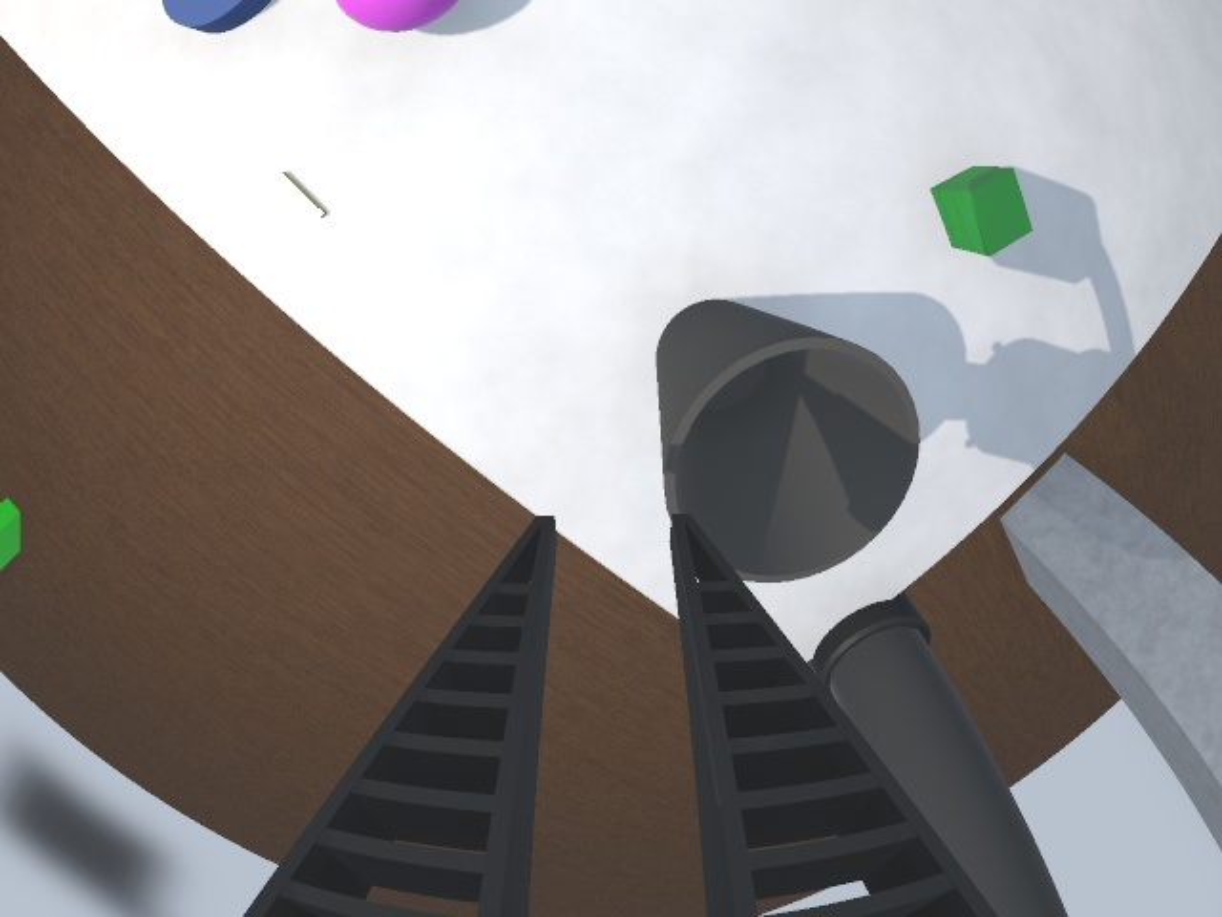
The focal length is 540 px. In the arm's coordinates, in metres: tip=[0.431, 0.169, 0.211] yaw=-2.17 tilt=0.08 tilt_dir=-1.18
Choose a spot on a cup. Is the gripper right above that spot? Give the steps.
Cup: at (779, 438)
Where the gripper would land: (596, 339)
Gap right in the picture ≈ 0.074 m
Gap up in the picture ≈ -0.031 m
Picture right, in the arm's axes = (cos(yaw), sin(yaw)) = (cos(-2.17), sin(-2.17)) = (-0.564, -0.826)
Picture up, in the arm's axes = (-sin(yaw), cos(yaw)) = (0.826, -0.564)
Move = gap right × picture right + gap up × picture up = 0.074 × (-0.564, -0.826) + (-0.031) × (0.826, -0.564) = (-0.067, -0.044) m
Goal = tip + move = (0.431, 0.169) + (-0.067, -0.044) = (0.364, 0.125) m
Length of the move = √((-0.067)² + (-0.044)²) = 0.080 m
Lined up (within 0.02 m)? 0.080 ≥ 0.02, so no
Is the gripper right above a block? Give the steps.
Block: at (982, 209)
Where the gripper would land: (596, 339)
Gap right in the picture ≈ 0.172 m
Gap up in the picture ≈ 0.075 m
Picture right, in the arm's axes = (cos(yaw), sin(yaw)) = (cos(-2.17), sin(-2.17)) = (-0.564, -0.826)
Picture up, in the arm's axes = (-sin(yaw), cos(yaw)) = (0.826, -0.564)
Move = gap right × picture right + gap up × picture up = 0.172 × (-0.564, -0.826) + 0.075 × (0.826, -0.564) = (-0.035, -0.184) m
Goal = tip + move = (0.431, 0.169) + (-0.035, -0.184) = (0.396, -0.015) m
Length of the move = √((-0.035)² + (-0.184)²) = 0.187 m
Lined up (within 0.02 m)? 0.187 ≥ 0.02, so no
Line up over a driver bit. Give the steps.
Driver bit: at (304, 195)
Where the gripper would land: (596, 339)
Gap right in the picture ≈ -0.131 m
Gap up in the picture ≈ 0.080 m
Picture right, in the arm's axes = (cos(yaw), sin(yaw)) = (cos(-2.17), sin(-2.17)) = (-0.564, -0.826)
Picture up, in the arm's axes = (-sin(yaw), cos(yaw)) = (0.826, -0.564)
Move = gap right × picture right + gap up × picture up = -0.131 × (-0.564, -0.826) + 0.080 × (0.826, -0.564) = (0.140, 0.063) m
Goal = tip + move = (0.431, 0.169) + (0.140, 0.063) = (0.571, 0.232) m
Length of the move = √(0.140² + 0.063²) = 0.154 m
Lined up before the move (within 0.02 m)? 0.154 ≥ 0.02, so no
